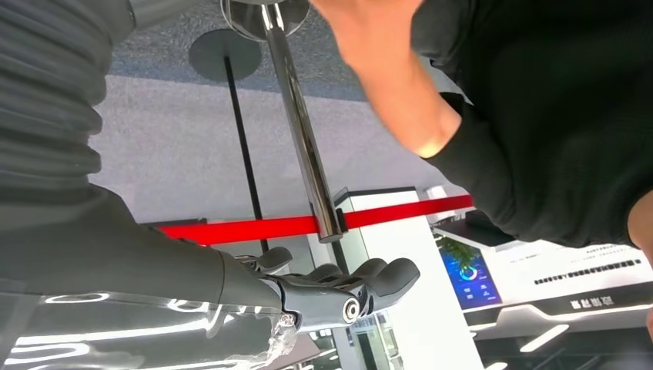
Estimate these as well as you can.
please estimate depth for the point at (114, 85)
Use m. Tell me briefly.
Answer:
The distance from the camera to the point at (114, 85) is 1.41m.
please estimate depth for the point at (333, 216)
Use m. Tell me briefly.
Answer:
The distance from the camera to the point at (333, 216) is 0.85m.
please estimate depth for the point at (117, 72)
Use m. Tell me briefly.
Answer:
The distance from the camera to the point at (117, 72) is 1.35m.
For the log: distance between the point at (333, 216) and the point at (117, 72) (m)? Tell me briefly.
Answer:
The point at (333, 216) and the point at (117, 72) are 1.14m apart.
